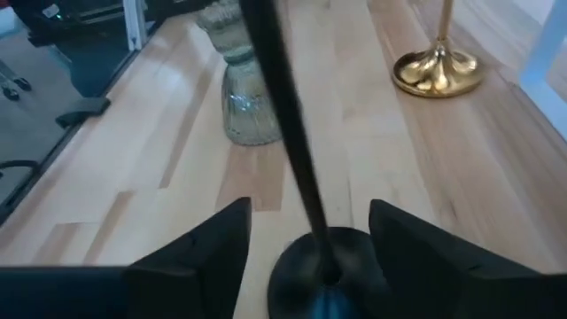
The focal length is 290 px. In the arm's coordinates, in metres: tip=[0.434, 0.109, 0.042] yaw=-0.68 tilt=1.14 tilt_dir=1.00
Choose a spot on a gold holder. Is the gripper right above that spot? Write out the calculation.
Gold holder: pixel (439, 72)
Going straight down, the gripper lands at: (326, 256)
Error right in the picture ≈ 0.100 m
Error up in the picture ≈ 0.139 m
Picture right, in the arm's axes = (cos(yaw), sin(yaw)) = (cos(-0.68), sin(-0.68)) = (0.778, -0.629)
Picture up, in the arm's axes = (-sin(yaw), cos(yaw)) = (0.629, 0.778)
Move = error right × picture right + error up × picture up = 0.100 × (0.778, -0.629) + 0.139 × (0.629, 0.778) = (0.165, 0.045) m
New position = tip + move = (0.434, 0.109) + (0.165, 0.045) = (0.599, 0.154) m
Distance to move = √(0.165² + 0.045²) = 0.171 m
Lined up (within 0.02 m)? 0.171 ≥ 0.02, so no
